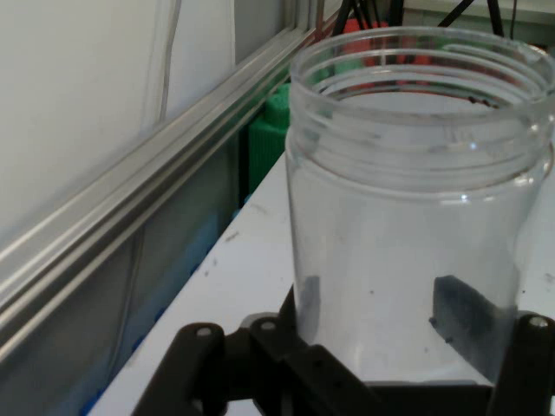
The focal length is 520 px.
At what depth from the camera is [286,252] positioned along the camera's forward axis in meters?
0.469

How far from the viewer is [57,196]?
570mm

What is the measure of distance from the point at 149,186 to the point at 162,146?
0.071 m

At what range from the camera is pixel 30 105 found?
515mm

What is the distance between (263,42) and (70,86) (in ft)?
1.789

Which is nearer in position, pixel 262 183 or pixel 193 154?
pixel 262 183

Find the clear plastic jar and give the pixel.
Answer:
[416,209]

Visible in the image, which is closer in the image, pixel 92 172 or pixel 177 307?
pixel 177 307

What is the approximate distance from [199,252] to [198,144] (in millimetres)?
321

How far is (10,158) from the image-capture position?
0.503 m

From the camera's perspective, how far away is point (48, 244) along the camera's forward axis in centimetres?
48.5

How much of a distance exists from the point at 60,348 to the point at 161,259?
0.732ft

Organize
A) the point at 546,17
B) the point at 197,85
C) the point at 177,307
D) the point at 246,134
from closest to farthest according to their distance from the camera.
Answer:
the point at 177,307, the point at 197,85, the point at 246,134, the point at 546,17

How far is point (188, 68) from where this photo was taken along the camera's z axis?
0.779 metres

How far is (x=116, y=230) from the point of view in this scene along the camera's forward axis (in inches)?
21.67

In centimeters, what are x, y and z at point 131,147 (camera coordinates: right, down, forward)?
(-18.6, -7.8, 67.0)

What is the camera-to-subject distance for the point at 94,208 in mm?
536

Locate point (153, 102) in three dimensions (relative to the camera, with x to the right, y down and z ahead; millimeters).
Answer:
(-168, -143, 711)
